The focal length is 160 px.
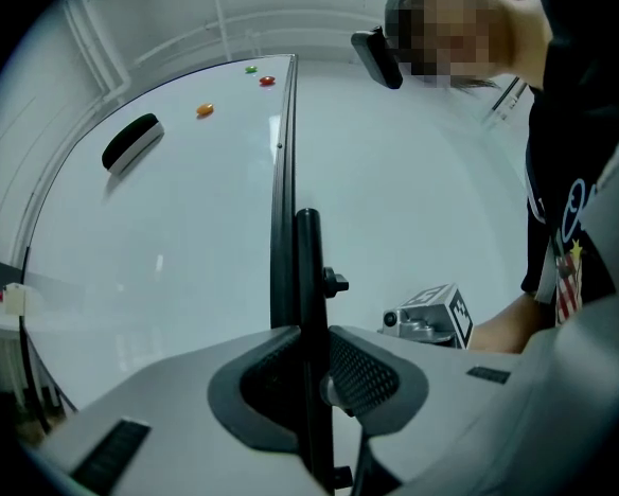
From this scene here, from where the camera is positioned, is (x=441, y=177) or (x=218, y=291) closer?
(x=218, y=291)

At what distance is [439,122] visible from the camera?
804 mm

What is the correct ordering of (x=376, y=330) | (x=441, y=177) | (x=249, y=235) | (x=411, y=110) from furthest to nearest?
1. (x=411, y=110)
2. (x=441, y=177)
3. (x=249, y=235)
4. (x=376, y=330)

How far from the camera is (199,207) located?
551mm

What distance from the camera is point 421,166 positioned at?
643 millimetres

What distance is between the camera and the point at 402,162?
25.41 inches

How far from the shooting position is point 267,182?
586 mm

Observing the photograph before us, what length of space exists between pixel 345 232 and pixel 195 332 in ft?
1.948

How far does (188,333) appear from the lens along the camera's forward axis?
413 millimetres

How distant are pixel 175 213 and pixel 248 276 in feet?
1.420

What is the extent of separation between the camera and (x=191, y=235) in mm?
513

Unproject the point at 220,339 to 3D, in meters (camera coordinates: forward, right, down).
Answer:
(0.416, -0.271, 0.280)

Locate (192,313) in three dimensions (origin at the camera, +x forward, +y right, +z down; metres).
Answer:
(0.432, -0.379, 0.210)

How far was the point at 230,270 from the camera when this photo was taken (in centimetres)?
48.2

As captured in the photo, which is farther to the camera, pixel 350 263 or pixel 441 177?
pixel 441 177

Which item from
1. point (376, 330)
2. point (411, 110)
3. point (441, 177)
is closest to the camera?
point (376, 330)

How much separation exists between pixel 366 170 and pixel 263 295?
63.1 cm

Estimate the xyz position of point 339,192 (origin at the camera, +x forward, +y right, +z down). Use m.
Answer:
(0.583, 0.114, -0.213)

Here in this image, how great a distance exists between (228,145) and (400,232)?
0.872 m

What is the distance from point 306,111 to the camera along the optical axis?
29.88 inches

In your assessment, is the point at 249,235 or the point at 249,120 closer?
the point at 249,235

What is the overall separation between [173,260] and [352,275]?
631 mm

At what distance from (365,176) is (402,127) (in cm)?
55.2
